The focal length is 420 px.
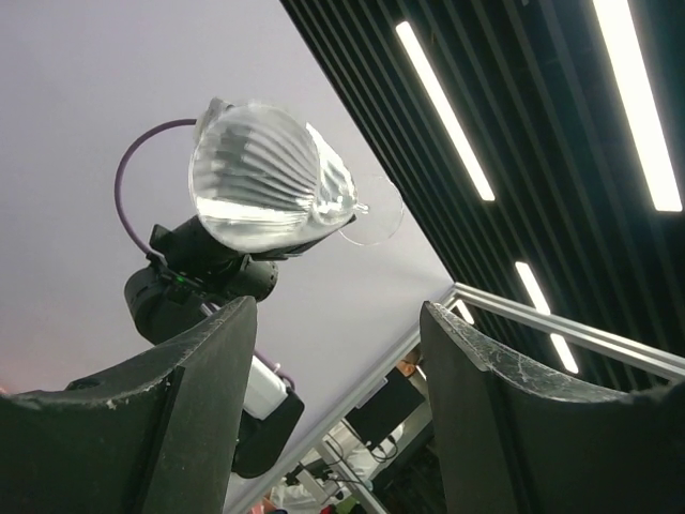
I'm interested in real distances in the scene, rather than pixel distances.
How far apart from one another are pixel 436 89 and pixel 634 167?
1.131 metres

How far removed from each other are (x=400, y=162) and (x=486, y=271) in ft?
3.744

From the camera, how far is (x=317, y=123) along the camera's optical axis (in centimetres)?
88.8

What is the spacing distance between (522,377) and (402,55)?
111.72 inches

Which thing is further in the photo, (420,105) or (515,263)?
(515,263)

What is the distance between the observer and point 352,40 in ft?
9.036

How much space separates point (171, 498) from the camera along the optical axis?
2.99 inches

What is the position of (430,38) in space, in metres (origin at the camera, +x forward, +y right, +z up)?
(2.396, 0.506, 1.267)

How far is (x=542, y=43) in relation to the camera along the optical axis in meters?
1.864

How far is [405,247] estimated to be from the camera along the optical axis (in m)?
1.033

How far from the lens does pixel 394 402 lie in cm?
116.7

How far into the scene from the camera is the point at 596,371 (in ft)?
9.878

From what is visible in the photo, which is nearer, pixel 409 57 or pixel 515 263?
pixel 409 57

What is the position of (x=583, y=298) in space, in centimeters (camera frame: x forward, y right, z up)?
(268.2, 155.3, -25.6)

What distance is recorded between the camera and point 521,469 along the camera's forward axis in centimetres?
6.3

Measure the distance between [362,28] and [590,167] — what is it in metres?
1.590

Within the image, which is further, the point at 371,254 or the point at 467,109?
the point at 467,109
